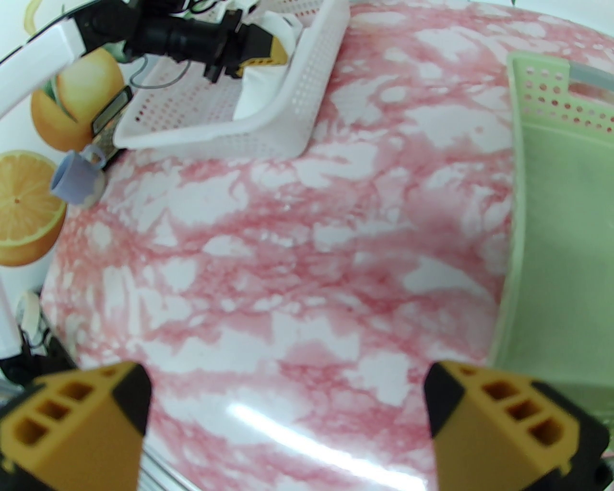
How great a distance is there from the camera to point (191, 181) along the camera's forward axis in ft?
1.321

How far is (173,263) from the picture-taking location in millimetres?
362

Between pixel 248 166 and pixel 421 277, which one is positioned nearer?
pixel 421 277

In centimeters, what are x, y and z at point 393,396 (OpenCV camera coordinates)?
(7.9, 12.4, 20.7)

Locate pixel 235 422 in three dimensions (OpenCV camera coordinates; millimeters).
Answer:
(-49, 178, 253)

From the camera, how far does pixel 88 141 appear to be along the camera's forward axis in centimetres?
65.0

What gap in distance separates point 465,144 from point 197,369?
1.112 feet

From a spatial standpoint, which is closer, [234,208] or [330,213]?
[330,213]

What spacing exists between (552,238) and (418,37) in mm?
295

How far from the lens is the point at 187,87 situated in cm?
41.7

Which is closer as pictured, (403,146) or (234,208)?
(403,146)

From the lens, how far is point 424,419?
0.619 feet

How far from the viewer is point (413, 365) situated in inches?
8.28

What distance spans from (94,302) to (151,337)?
16.3 centimetres

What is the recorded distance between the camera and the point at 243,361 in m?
0.275

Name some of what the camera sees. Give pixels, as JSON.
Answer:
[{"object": "green basket", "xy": [563, 224]}]

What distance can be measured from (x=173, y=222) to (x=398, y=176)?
273mm

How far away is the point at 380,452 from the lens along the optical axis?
191 millimetres
